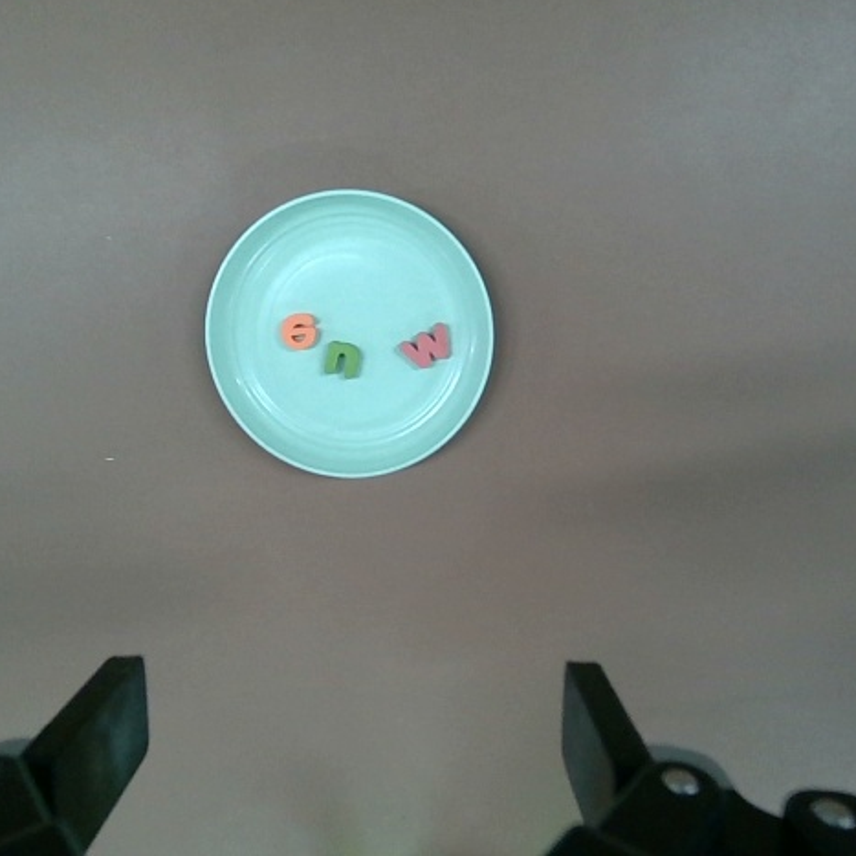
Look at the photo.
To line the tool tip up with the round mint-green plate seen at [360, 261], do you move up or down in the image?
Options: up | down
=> up
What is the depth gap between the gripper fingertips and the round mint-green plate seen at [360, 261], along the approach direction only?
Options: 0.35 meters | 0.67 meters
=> 0.35 meters
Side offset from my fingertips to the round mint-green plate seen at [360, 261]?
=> 0.02 meters left.
